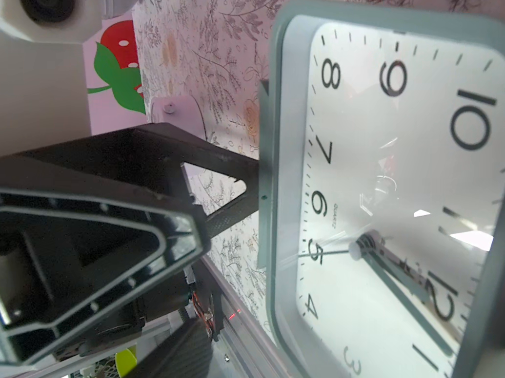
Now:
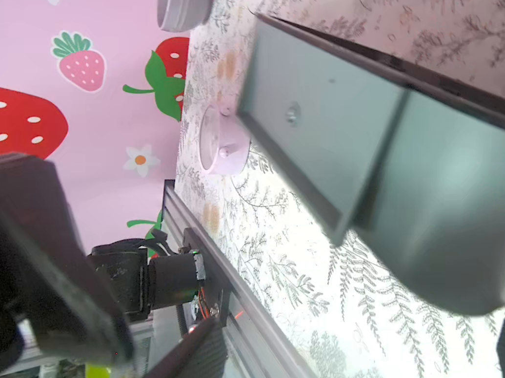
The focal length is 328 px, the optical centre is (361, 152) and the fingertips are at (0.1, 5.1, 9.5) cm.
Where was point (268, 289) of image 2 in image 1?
[251, 296]
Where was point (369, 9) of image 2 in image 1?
out of view
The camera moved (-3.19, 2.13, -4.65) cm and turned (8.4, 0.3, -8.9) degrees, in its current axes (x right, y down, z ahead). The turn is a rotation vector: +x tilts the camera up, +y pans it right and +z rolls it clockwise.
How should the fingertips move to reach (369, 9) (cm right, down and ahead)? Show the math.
In image 1: out of view, so can't triangulate
Depth by eye ≈ 23.8 cm
Right of the camera ≈ 0.6 cm
Down from the camera ≈ -9.7 cm
Offset = (right, down, depth) - fingertips = (0.6, -9.7, 23.8) - (0.1, 5.1, 9.5) = (0.5, -14.8, 14.3) cm
Between the fingers? no
